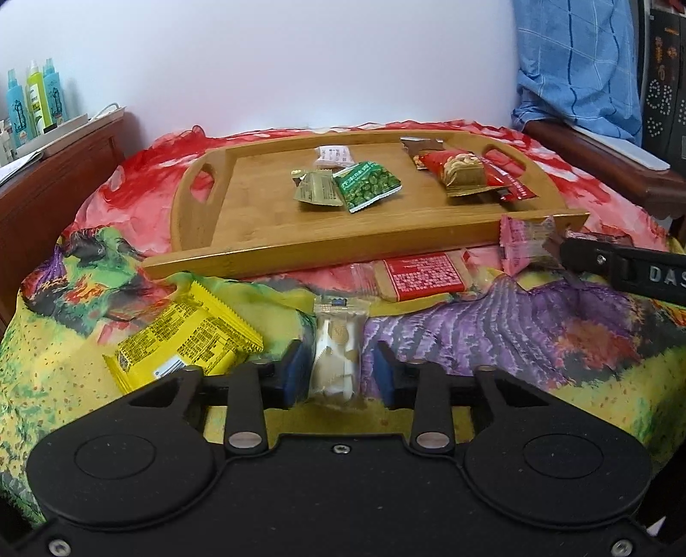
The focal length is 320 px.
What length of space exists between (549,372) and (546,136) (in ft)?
2.049

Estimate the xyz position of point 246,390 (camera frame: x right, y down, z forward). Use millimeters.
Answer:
(-26, 33, 81)

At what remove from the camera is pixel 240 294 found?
182mm

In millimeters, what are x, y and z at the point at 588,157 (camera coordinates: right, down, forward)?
(471, -214, 445)

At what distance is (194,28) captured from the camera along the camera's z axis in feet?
1.561

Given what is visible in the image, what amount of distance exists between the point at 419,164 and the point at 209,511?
350 millimetres

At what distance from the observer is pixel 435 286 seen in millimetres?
193

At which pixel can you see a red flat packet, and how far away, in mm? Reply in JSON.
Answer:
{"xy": [422, 277], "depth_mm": 200}

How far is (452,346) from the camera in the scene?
17.2 centimetres

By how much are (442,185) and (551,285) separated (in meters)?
0.150

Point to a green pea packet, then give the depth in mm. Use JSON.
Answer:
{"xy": [367, 184], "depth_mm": 261}

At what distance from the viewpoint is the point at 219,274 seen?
0.668 ft

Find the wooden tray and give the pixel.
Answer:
(257, 240)

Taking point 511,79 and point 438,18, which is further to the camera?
point 511,79

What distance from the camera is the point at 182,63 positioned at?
0.522m

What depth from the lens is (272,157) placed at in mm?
380

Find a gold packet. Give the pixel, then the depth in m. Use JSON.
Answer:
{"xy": [317, 191], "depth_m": 0.268}

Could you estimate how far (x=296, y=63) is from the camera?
0.569m

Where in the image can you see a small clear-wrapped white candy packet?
(337, 347)

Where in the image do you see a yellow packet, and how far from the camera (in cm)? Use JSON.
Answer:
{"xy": [185, 339], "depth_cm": 16.2}

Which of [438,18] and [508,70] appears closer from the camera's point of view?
[438,18]

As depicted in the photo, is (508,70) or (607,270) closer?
(607,270)

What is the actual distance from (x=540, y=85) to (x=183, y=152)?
77.7 centimetres
